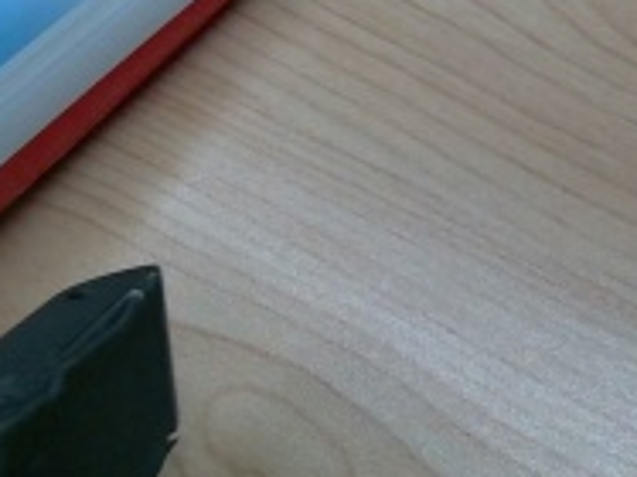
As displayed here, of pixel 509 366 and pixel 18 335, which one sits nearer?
pixel 18 335

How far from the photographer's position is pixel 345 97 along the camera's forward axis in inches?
5.51

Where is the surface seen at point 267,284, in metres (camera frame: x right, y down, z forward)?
(-0.008, 0.008, 0.125)

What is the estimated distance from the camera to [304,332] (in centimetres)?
11.9

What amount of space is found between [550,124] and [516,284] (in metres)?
0.032

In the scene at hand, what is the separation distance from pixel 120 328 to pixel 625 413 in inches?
2.78

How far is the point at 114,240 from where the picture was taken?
13.4 centimetres

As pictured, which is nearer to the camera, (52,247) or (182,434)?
(182,434)

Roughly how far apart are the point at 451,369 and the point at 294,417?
0.081ft

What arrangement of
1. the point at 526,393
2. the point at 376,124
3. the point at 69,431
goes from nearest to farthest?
the point at 69,431 → the point at 526,393 → the point at 376,124

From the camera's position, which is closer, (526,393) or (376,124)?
(526,393)

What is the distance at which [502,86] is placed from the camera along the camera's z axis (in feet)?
0.441

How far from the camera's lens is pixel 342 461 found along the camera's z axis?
0.108 meters

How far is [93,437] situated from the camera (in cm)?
7.4

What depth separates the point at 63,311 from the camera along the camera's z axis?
0.081 meters

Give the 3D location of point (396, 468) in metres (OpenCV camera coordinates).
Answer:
(0.012, 0.033, 0.106)

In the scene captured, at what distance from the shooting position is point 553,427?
0.341 feet

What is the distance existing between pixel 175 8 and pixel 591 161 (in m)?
0.078

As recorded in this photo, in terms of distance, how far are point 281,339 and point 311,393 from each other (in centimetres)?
1.1

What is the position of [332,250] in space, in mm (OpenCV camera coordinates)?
(3, 2, 125)

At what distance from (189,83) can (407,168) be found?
0.047 metres

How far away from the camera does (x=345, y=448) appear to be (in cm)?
10.9

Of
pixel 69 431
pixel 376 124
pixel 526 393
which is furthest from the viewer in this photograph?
pixel 376 124
